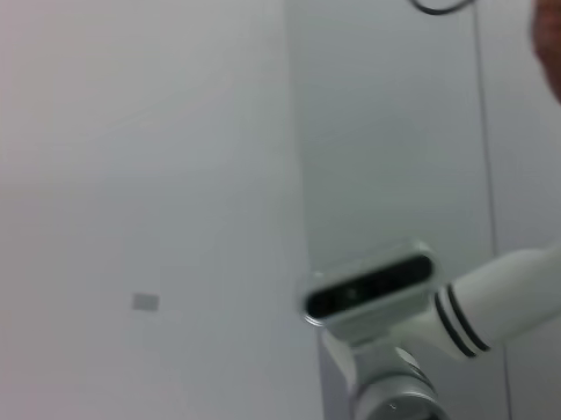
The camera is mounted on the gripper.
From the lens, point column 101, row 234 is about 84 centimeters away.
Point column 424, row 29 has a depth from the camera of 130 centimeters.
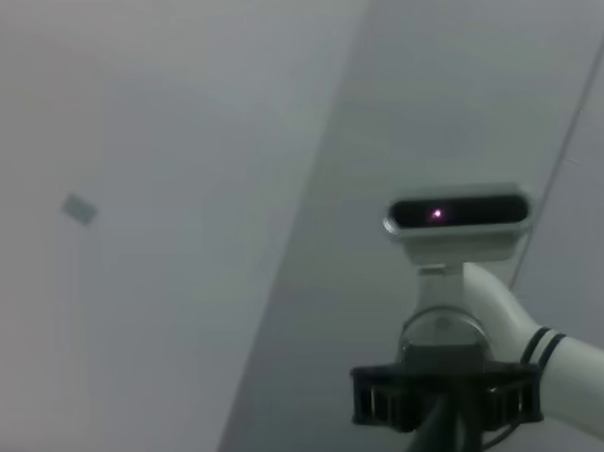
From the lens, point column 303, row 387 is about 136 centimeters away.
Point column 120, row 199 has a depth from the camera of 89 centimeters.
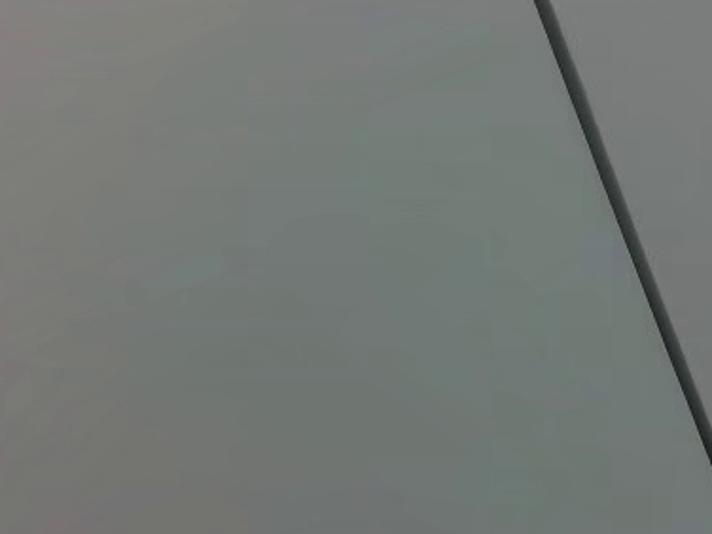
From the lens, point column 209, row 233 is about 34 centimeters away.
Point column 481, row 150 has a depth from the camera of 35 centimeters.
